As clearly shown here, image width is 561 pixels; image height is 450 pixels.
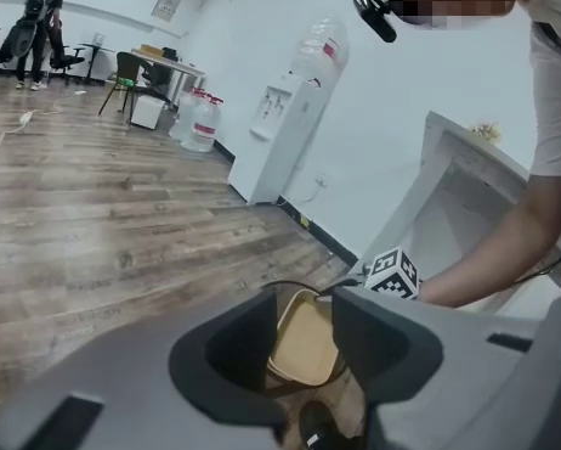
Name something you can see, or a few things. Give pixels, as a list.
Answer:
- container [302,353]

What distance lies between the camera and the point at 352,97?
0.901m

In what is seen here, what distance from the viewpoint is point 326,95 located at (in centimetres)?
97.8

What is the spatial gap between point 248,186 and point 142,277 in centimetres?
80.2

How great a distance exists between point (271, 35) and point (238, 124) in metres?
0.963

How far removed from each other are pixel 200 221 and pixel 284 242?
449 mm

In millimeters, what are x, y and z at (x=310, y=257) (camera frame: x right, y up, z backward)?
(161, -179, -996)

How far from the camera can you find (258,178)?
1102 millimetres

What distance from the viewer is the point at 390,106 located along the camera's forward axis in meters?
0.775

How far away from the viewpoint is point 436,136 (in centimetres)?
28.9

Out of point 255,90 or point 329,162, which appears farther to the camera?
point 255,90

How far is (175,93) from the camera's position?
270.2 centimetres

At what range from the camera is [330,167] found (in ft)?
3.531

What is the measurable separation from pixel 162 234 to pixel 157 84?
4.429 metres

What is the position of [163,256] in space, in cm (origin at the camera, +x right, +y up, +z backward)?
(-43.6, -12.3, -63.8)

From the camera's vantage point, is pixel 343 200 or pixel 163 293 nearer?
pixel 163 293

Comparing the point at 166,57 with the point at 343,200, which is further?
the point at 166,57

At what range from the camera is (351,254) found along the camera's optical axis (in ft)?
3.439
